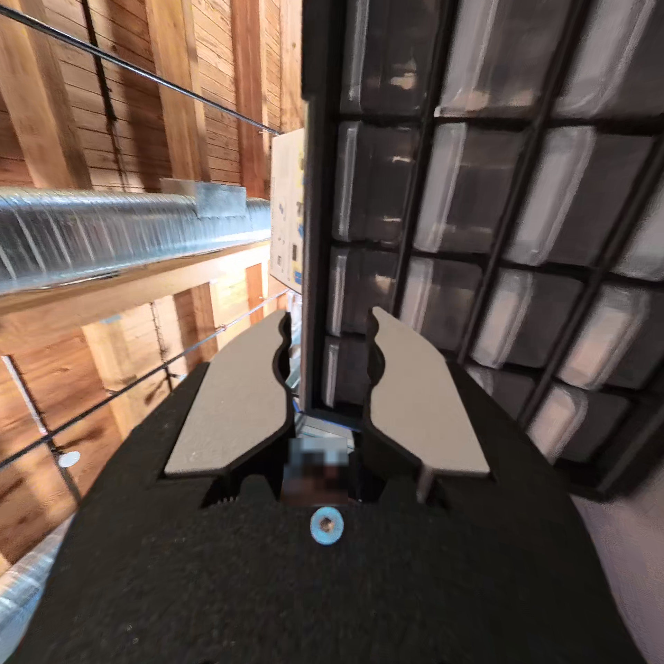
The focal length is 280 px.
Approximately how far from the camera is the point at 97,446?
274.4 centimetres

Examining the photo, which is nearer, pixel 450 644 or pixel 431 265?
pixel 450 644

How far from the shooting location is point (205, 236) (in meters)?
2.377

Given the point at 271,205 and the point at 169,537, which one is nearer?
the point at 169,537

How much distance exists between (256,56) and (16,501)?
506.4 cm

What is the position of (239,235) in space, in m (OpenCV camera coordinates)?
(-0.937, -0.975, 2.820)

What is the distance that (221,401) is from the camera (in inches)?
3.08

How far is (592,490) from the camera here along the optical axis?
6.59 inches

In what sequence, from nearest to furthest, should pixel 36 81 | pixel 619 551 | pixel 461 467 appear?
pixel 461 467 → pixel 619 551 → pixel 36 81

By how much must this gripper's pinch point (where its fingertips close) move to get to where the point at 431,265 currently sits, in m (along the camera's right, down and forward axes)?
(0.054, -0.026, 0.004)

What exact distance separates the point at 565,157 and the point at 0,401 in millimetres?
3134

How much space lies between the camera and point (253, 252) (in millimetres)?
3639

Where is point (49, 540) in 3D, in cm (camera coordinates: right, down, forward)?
(-206.2, 151.9, 203.4)

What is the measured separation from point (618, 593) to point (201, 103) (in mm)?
3700

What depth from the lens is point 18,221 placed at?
4.148 feet

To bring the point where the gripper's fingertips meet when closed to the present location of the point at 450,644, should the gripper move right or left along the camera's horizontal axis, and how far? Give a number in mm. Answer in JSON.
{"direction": "right", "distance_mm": 17}

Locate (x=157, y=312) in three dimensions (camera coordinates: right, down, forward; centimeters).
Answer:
(-192.7, -21.2, 307.7)

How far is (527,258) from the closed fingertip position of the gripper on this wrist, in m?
0.098

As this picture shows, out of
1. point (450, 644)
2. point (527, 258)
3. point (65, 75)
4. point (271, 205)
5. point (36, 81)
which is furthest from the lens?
point (65, 75)

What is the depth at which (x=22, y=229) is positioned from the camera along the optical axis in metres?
1.283

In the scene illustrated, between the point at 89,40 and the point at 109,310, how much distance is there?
1990 mm

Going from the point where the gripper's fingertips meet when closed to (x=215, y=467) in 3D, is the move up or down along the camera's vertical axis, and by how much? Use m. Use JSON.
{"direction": "down", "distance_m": 0.040}

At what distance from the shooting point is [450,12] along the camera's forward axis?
11.2cm

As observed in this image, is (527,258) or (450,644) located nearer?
(450,644)

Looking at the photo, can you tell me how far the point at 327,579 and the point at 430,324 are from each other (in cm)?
14.7

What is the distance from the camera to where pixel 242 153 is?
3877mm

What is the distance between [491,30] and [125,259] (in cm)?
216.8
